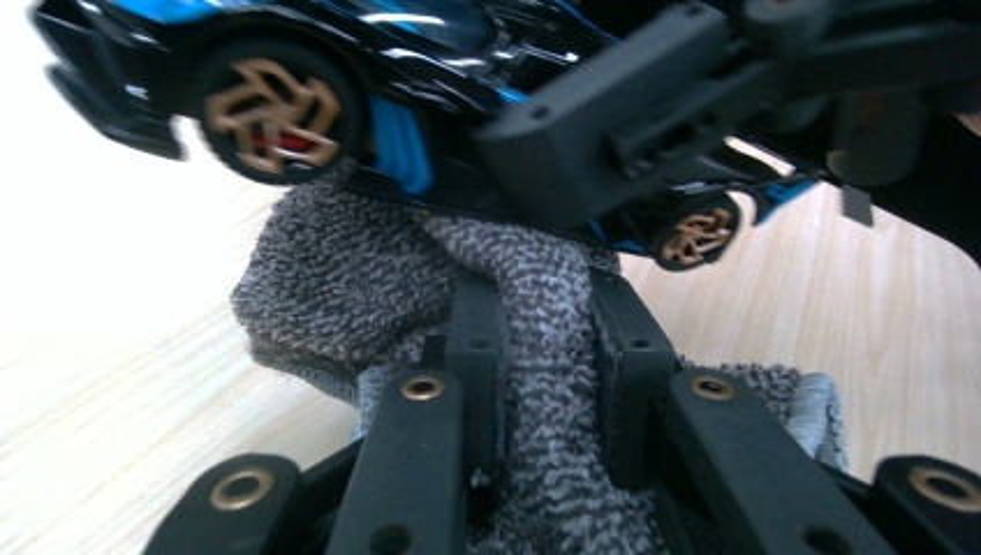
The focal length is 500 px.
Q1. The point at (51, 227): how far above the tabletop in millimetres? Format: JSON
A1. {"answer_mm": 0}

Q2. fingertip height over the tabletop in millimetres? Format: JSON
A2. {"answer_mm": 87}

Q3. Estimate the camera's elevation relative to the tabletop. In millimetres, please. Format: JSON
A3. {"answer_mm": 172}

